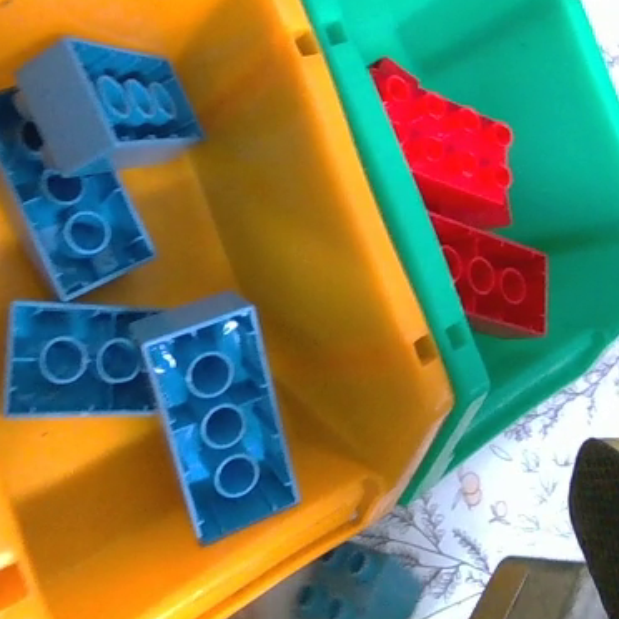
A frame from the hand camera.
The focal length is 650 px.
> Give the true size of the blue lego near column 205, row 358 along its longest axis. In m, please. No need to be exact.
I'd guess 0.06 m.
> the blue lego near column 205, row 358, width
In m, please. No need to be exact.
Maybe 0.03 m.
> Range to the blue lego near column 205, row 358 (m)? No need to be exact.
Looks like 0.17 m.
